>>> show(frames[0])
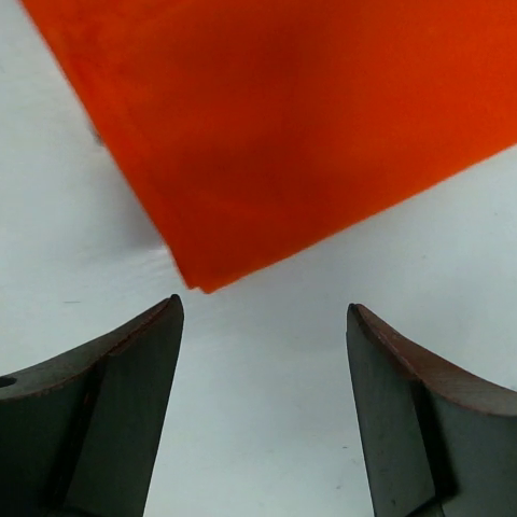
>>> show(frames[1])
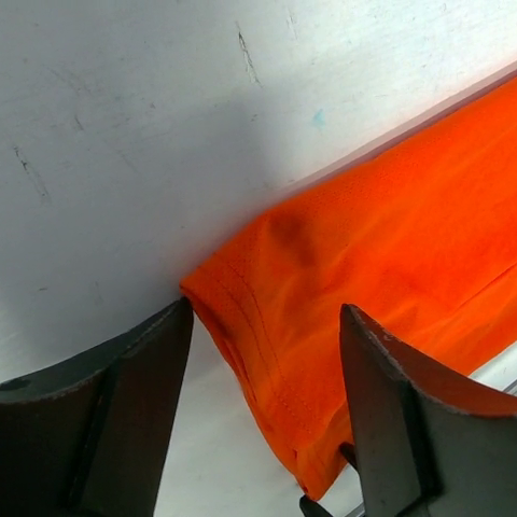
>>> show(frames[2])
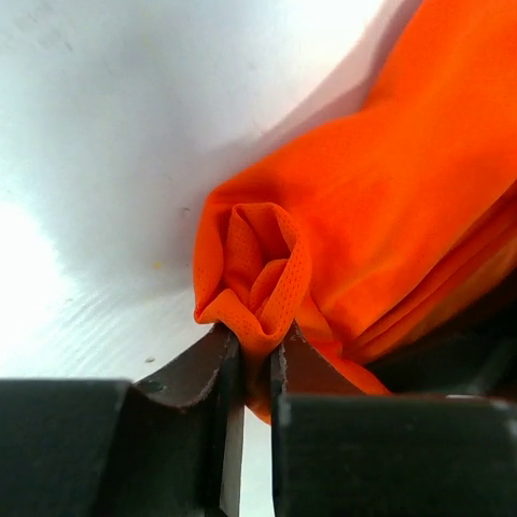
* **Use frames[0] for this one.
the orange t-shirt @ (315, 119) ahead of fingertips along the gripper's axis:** 75 mm.
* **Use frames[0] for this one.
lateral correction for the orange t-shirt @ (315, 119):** Right.
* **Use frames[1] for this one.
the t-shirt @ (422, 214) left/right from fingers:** 69 mm right.
